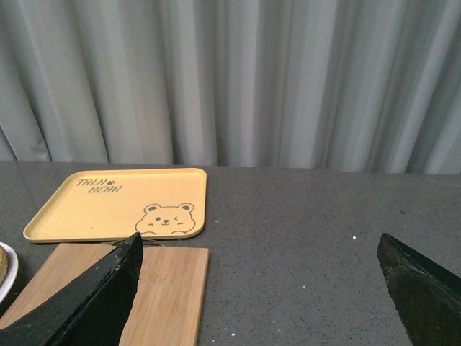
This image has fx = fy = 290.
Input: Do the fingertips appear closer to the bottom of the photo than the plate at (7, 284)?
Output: No.
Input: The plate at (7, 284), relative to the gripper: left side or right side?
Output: For the plate at (7, 284), it's left.
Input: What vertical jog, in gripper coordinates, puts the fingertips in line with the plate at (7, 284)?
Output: Go 24.6 cm down.
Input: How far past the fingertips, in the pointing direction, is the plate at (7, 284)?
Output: Around 18.0 cm to go.
